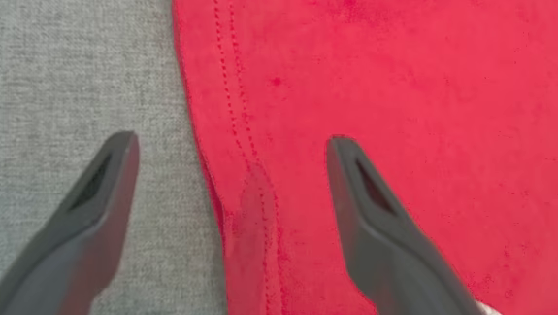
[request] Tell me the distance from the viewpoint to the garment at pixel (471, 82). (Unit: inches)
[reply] The camera is 7.3in from the garment at pixel (471, 82).
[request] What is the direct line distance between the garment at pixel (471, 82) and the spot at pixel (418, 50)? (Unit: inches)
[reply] Approximately 1.0in.
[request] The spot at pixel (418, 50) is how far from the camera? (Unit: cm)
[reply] It's about 18.0cm away.
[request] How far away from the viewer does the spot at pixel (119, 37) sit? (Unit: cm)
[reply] Roughly 14.1cm from the viewpoint.
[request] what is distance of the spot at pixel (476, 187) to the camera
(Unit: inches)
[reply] I'd estimate 7.2in.
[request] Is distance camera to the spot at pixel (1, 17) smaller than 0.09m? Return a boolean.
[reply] False
